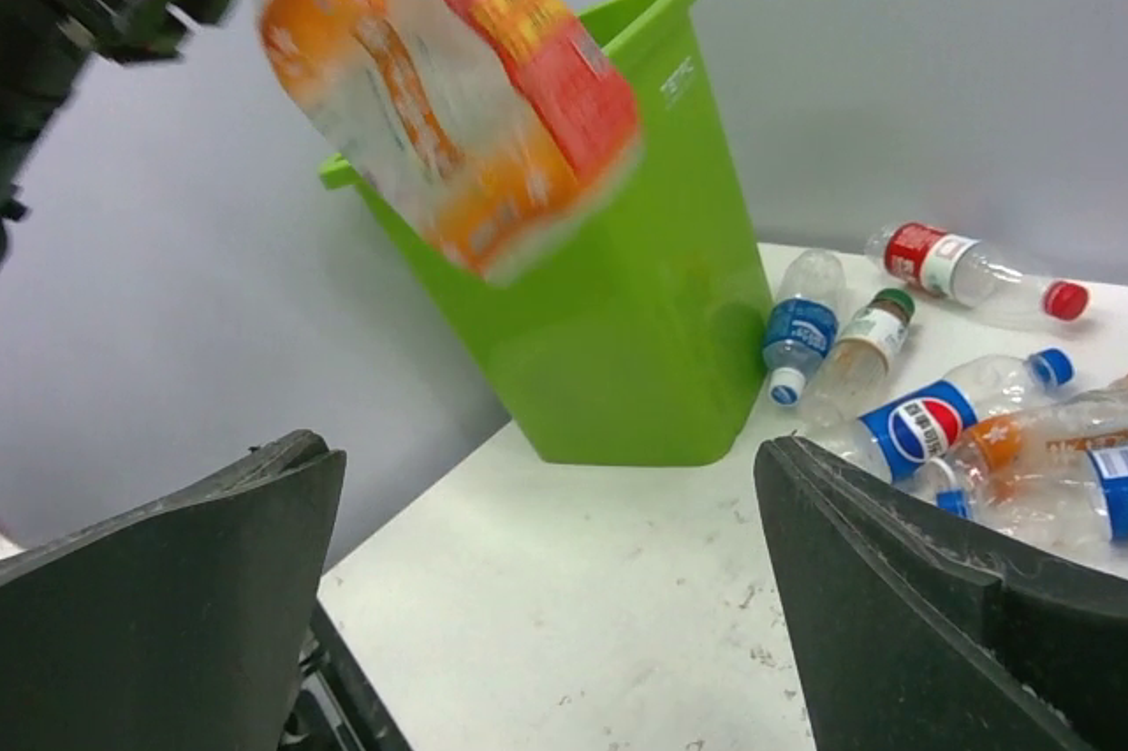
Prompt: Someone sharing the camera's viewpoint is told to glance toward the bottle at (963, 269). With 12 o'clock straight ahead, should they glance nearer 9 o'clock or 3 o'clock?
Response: 3 o'clock.

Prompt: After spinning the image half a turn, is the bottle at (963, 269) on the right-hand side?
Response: No.

